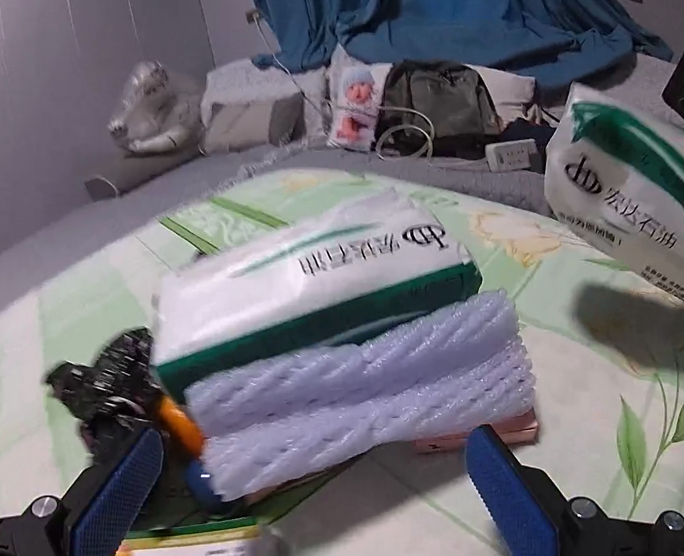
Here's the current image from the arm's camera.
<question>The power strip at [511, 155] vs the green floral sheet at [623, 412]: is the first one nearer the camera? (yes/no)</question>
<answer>no</answer>
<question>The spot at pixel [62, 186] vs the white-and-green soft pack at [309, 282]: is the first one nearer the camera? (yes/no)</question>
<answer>no</answer>
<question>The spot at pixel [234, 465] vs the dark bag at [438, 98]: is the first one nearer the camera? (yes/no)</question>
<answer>yes</answer>
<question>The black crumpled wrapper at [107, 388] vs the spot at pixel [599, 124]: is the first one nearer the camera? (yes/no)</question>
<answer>no</answer>
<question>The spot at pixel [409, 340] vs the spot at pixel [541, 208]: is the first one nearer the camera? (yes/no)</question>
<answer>yes</answer>
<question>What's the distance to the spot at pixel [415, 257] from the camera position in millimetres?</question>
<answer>about 153 mm</answer>
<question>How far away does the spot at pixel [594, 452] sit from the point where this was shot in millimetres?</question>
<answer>about 146 mm</answer>
